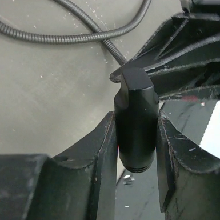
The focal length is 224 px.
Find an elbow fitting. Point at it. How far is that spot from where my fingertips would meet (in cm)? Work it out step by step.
Where the fingertips would meet: pixel (137, 117), depth ≈ 14.9 cm
Elbow fitting: pixel (136, 122), depth ≈ 11.8 cm
Ahead = object depth - fingertip depth = 11.8 - 14.9 = -3.1 cm
Right of the fingertips ≈ -0.1 cm
Down from the fingertips ≈ -0.1 cm
Straight-line distance = √(ahead² + right² + down²) = √((-3.1)² + (-0.1)² + (-0.1)²) = 3.1 cm
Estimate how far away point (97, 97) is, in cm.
36.5
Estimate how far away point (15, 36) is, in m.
0.316
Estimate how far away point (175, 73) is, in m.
0.196
